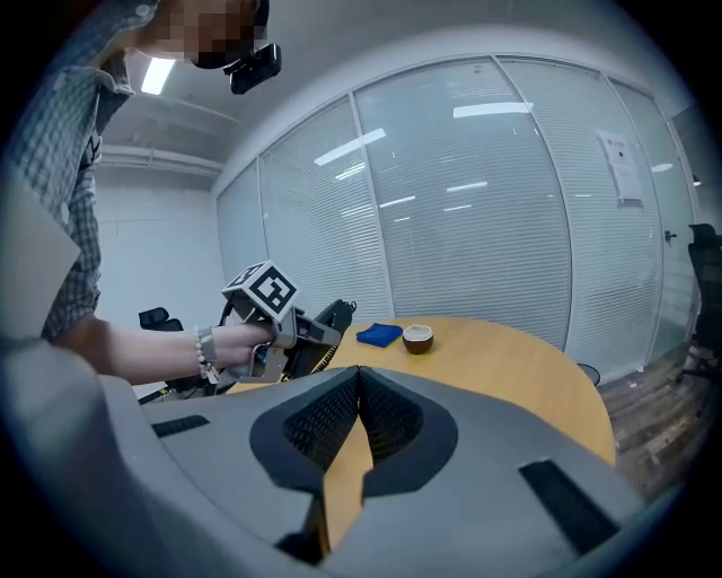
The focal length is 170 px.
[request] The surface at [346, 251] is how far from the camera? No need to be exact.
[reply] The surface at [346, 251] sits 1067 millimeters from the camera.
[request] Hey, which is nearer the camera, the surface at [315, 201] or the surface at [437, 147]?
[reply] Of the surface at [315, 201] and the surface at [437, 147], the one in front from the camera's view is the surface at [437, 147].
[request] Work out how far the surface at [234, 369] is from the camera's viewpoint. No need to be exact.
[reply] The camera sees the surface at [234, 369] at a depth of 181 millimeters.
